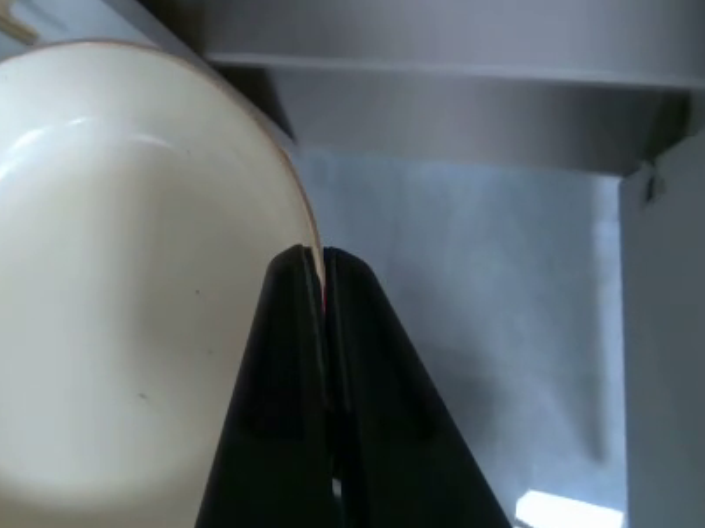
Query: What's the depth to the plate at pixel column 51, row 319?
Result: Around 0.158 m.
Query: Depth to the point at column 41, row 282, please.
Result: Around 0.159 m.
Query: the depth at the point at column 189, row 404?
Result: Around 0.150 m.
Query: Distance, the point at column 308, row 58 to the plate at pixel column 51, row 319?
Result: Around 0.345 m.
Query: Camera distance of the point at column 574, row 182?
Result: Around 0.802 m.
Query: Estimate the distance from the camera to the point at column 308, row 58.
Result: Around 0.450 m.
